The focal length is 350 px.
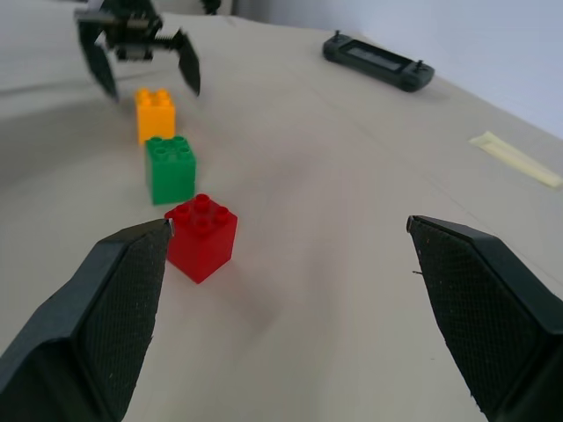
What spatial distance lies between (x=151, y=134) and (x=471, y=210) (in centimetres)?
31.5

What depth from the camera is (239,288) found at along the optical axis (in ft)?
0.711

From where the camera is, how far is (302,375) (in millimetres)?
181

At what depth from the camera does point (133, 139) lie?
313 millimetres

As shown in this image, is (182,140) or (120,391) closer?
(120,391)

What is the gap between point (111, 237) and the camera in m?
0.078

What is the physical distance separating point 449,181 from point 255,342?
0.988 feet

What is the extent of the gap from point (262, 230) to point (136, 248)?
0.603 feet

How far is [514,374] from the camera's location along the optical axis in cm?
6.2

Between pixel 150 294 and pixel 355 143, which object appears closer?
pixel 150 294

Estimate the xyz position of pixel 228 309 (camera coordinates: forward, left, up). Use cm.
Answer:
(20.4, 2.9, -5.8)

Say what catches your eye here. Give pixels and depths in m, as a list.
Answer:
- red cube (201, 237): 0.194 m

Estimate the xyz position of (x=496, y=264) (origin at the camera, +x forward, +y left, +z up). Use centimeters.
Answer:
(6.8, -4.3, -1.1)

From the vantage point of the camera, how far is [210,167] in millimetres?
308

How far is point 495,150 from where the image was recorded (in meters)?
0.490

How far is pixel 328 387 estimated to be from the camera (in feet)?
0.585

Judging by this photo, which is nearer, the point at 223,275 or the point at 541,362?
the point at 541,362

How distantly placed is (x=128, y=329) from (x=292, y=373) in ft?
0.432
